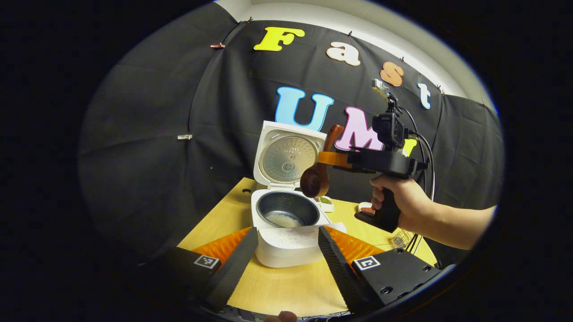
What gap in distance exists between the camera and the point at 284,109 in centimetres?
74.9

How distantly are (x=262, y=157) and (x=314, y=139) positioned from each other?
0.179 meters

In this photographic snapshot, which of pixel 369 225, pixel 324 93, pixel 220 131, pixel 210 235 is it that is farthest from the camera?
pixel 220 131

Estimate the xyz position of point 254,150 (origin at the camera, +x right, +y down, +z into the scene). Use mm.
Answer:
(-190, -95, 832)

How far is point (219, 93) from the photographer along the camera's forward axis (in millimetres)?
695

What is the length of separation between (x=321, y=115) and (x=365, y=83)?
1.314 feet

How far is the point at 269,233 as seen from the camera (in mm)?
267

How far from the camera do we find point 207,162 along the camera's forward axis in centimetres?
83.4

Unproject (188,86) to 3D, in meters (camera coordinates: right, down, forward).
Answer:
(-0.561, -0.511, 0.561)

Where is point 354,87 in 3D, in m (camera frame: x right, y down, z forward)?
(0.419, -0.534, 0.680)

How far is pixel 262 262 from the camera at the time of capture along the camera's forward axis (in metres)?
0.287

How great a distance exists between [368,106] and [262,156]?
0.748 meters

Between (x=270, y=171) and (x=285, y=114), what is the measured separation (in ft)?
1.469

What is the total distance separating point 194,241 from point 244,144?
0.645 m

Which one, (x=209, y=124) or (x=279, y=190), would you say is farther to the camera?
(x=209, y=124)

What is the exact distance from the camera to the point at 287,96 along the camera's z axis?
28.49 inches

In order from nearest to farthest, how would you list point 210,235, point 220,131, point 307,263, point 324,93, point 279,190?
point 307,263 < point 210,235 < point 279,190 < point 324,93 < point 220,131

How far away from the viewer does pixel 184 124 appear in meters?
0.668

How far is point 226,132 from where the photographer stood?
78.7 centimetres

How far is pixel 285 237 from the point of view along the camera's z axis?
0.864 feet

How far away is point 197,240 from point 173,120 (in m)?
0.692

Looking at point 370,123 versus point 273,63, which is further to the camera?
point 370,123
